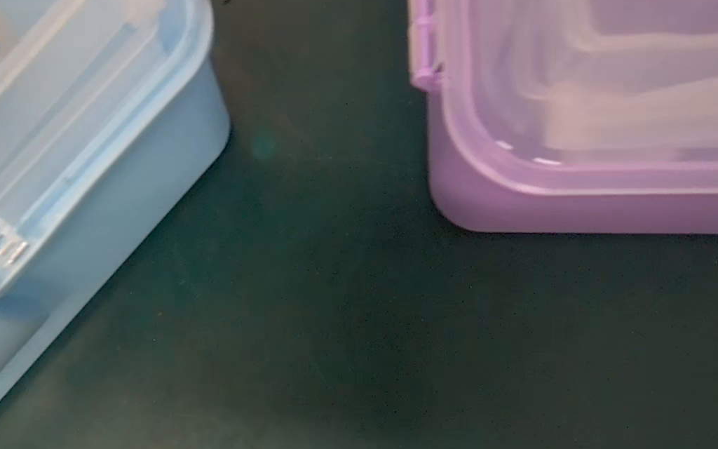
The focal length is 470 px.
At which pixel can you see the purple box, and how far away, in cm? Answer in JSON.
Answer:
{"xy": [661, 63], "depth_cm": 12.9}

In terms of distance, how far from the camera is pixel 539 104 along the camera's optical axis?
0.449ft

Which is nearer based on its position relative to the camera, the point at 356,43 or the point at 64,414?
the point at 64,414

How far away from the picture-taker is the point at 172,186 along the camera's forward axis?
189 mm

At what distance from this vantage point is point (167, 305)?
19.0 cm

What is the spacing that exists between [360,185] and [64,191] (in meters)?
0.123

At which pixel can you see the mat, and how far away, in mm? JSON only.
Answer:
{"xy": [296, 356], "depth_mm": 190}

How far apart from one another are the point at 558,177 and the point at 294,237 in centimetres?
10.1

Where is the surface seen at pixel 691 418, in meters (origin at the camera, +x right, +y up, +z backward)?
(0.115, -0.066, -0.199)

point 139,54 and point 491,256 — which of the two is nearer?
point 139,54

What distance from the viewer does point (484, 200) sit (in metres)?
0.164

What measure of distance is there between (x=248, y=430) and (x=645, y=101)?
157mm

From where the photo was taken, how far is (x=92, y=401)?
0.175 metres

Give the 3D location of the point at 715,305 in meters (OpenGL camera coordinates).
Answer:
(0.128, -0.030, -0.212)

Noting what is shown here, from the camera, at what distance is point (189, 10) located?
0.140 metres

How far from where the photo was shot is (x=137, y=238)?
0.188 meters

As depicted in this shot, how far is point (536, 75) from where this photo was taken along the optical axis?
0.447ft

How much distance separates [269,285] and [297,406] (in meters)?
0.047
